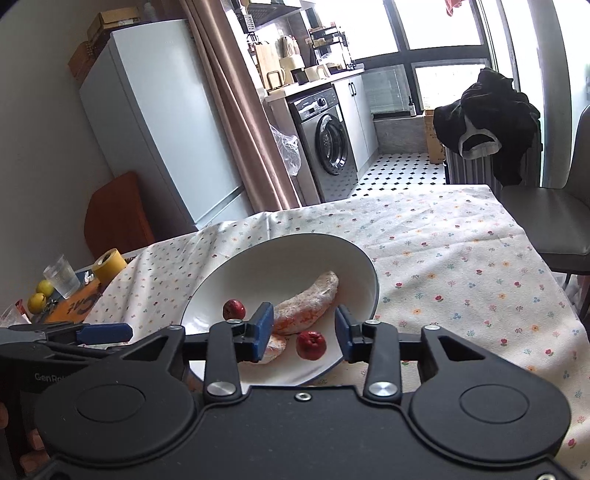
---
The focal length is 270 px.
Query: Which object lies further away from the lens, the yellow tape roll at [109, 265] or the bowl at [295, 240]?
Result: The yellow tape roll
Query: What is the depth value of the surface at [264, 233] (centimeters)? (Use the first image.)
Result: 45.0 cm
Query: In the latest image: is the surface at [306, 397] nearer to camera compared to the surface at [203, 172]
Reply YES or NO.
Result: YES
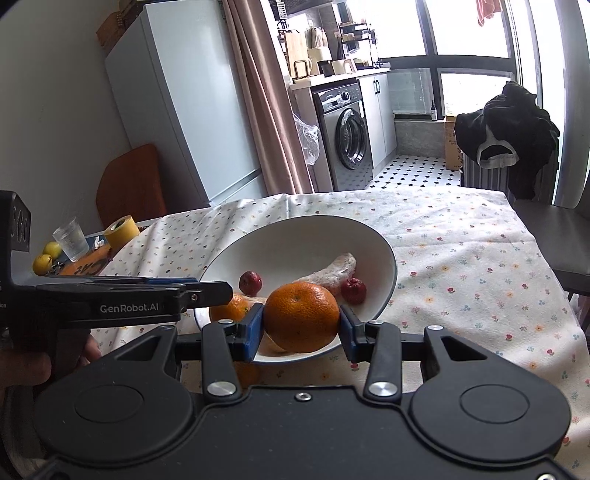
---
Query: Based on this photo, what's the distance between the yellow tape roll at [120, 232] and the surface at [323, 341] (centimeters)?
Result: 56.2 cm
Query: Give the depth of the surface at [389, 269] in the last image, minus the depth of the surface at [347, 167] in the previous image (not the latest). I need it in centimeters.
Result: -180.3 cm
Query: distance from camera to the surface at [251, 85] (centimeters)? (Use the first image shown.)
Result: 110.2 cm
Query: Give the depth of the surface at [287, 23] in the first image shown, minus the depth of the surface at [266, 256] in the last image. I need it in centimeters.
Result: 181.1 cm
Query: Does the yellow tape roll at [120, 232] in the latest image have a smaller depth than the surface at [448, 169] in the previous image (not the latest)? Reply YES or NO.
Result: YES
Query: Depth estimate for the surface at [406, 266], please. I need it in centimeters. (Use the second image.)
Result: 29.1 cm
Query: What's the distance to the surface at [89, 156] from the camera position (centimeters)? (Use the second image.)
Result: 101.0 cm
